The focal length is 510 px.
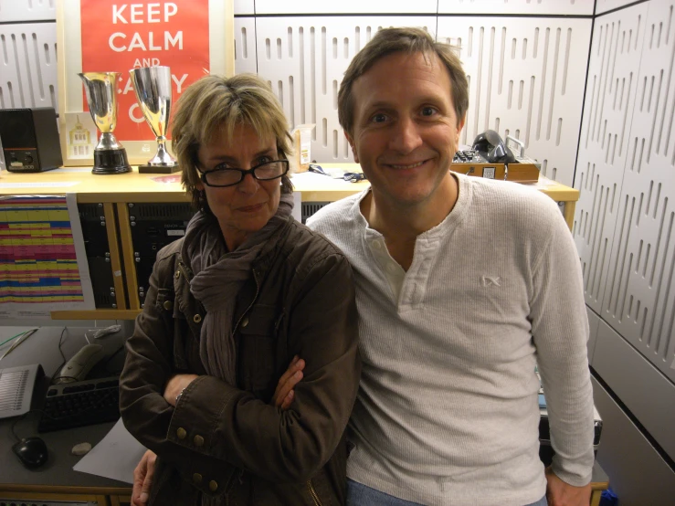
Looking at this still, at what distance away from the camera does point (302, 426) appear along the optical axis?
918 mm

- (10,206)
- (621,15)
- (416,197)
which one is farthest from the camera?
(621,15)

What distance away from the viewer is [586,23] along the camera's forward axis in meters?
1.71

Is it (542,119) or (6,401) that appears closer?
(6,401)

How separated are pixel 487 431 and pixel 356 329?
0.35 m

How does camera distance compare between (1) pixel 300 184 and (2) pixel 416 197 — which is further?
(1) pixel 300 184

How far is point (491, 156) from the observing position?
4.63ft

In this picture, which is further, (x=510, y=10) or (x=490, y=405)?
(x=510, y=10)

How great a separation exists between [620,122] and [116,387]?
1.77 meters

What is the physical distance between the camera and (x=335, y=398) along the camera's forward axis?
3.09ft

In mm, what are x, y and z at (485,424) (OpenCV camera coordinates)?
(310, 359, 1062)

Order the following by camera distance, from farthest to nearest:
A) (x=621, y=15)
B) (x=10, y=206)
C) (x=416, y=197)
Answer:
(x=621, y=15)
(x=10, y=206)
(x=416, y=197)

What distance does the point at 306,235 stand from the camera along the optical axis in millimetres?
1035

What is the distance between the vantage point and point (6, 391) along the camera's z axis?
1.52 metres

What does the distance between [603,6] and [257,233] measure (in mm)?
1434

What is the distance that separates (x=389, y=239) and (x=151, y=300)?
0.54 m

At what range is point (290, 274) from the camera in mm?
990

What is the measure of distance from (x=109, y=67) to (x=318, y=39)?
69 centimetres

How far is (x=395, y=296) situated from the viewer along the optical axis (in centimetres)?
106

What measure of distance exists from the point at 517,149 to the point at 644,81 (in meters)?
0.40

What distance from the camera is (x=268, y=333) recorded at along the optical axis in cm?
100

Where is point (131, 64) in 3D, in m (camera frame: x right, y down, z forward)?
(-0.67, -0.61, 1.65)

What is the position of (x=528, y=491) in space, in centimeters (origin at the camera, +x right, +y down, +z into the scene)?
(40, 50, 106)
